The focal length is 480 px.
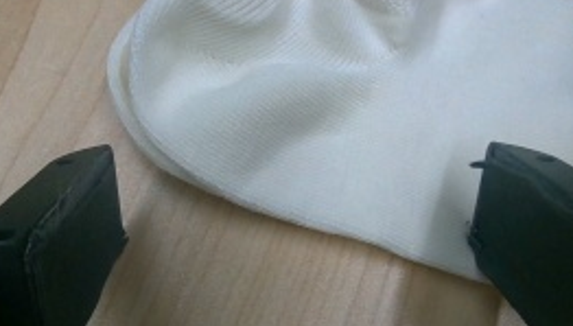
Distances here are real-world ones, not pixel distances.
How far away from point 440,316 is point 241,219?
46 mm

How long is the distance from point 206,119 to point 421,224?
0.048 metres

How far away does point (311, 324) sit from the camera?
95 millimetres

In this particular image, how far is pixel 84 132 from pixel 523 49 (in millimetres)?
104

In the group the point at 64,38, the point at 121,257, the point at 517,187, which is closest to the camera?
the point at 517,187

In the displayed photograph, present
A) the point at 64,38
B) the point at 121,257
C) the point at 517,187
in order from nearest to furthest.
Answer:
the point at 517,187 → the point at 121,257 → the point at 64,38

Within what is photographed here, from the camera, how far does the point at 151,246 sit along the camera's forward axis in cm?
10.0

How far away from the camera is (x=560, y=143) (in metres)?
0.101

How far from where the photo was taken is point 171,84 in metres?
0.096

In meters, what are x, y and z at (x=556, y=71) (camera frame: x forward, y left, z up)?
(0.109, -0.060, 0.020)

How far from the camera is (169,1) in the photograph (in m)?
0.094

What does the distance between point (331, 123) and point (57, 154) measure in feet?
0.209

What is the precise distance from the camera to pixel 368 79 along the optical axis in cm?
10.6

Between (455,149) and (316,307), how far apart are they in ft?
0.145

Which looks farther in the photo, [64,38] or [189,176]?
[64,38]

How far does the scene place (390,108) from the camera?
4.12 inches

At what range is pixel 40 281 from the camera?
0.192ft

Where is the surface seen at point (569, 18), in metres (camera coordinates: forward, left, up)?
(0.115, -0.066, 0.034)

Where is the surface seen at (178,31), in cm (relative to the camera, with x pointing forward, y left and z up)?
(9.6, 2.2, 2.6)

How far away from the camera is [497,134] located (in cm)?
10.3

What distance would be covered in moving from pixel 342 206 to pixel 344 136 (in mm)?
15

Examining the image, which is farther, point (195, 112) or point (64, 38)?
point (64, 38)
